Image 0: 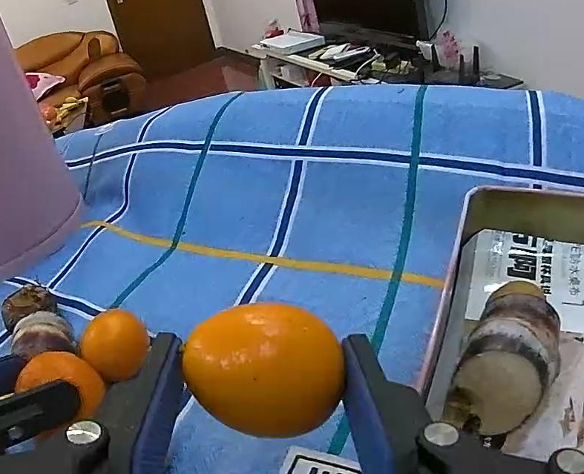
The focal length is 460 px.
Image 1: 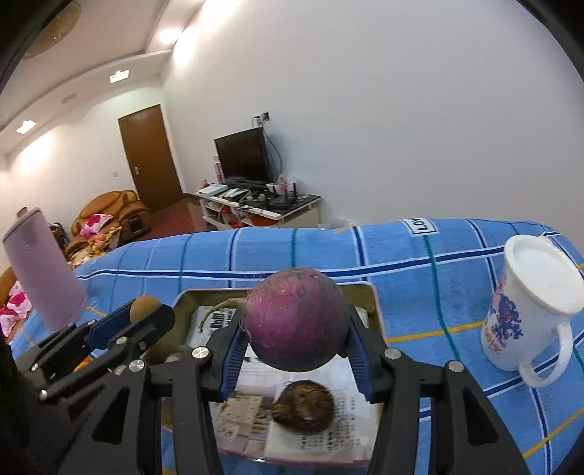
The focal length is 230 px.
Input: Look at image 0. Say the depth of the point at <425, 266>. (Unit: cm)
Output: 24.7 cm
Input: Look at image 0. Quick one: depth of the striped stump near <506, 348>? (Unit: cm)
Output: 14.9 cm
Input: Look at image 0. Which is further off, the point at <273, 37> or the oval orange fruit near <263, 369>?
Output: The point at <273, 37>
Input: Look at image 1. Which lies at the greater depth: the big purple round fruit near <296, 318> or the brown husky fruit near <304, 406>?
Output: The brown husky fruit
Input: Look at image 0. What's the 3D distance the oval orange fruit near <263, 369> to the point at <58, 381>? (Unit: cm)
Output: 11.2 cm
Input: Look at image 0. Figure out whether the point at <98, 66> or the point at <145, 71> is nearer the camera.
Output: The point at <98, 66>
